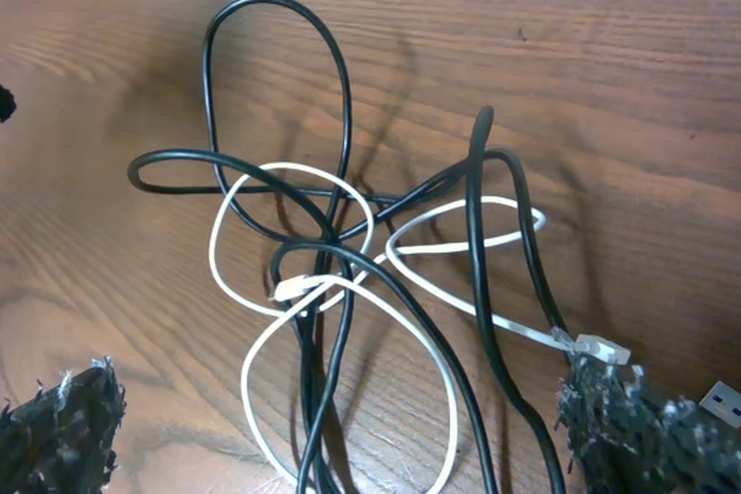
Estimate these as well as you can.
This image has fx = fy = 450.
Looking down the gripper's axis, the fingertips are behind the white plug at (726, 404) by 0.050 meters.
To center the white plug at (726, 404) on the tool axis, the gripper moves 0.143 meters to the right and 0.047 meters down.
